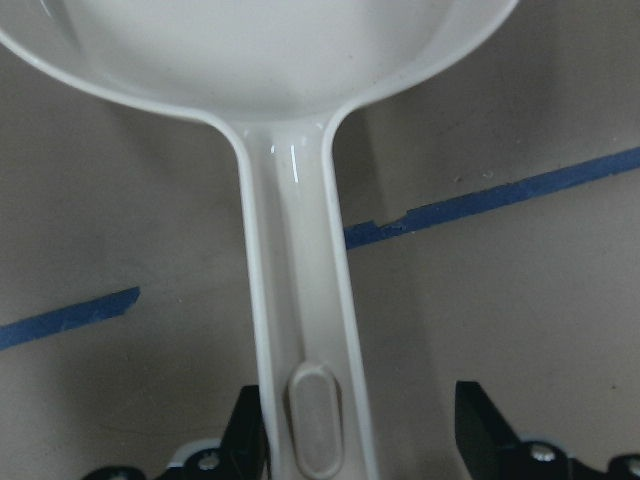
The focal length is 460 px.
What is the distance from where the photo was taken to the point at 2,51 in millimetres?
198

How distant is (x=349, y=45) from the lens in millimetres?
208

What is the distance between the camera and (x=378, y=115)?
214 millimetres

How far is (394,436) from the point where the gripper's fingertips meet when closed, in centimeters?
7.5

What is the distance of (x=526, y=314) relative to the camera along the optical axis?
0.226 metres

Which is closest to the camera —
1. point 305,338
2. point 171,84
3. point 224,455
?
point 224,455

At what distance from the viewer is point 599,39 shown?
22.3 centimetres

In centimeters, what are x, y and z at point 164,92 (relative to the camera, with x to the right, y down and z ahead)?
(-6.8, -6.4, 19.9)

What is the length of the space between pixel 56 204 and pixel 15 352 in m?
0.068

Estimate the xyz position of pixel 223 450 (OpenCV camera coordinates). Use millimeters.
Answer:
(-24, 51, 113)

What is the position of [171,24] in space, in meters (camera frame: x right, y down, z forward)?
(-0.066, -0.095, 0.202)

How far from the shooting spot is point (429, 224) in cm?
21.9

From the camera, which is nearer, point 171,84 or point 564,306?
point 171,84

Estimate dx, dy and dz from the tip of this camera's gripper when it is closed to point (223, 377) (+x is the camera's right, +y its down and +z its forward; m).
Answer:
(-0.058, 0.005, 0.053)

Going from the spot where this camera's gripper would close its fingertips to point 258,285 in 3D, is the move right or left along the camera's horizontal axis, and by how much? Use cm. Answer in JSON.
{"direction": "left", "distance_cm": 3.1}

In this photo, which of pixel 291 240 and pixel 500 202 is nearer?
pixel 291 240

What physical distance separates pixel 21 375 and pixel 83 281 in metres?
0.050

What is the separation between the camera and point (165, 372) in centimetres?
21.1

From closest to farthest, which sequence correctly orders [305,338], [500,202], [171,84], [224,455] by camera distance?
[224,455] < [305,338] < [171,84] < [500,202]

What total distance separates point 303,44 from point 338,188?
66 millimetres

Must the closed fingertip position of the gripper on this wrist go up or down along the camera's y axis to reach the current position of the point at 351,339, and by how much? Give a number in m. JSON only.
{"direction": "up", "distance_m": 0.029}

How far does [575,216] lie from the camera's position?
0.226 meters

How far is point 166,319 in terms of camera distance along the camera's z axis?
21.0 centimetres

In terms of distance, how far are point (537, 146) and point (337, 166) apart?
97 millimetres

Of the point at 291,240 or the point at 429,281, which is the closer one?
the point at 291,240

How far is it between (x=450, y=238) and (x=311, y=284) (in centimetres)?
10.2

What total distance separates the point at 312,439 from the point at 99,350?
0.123 metres
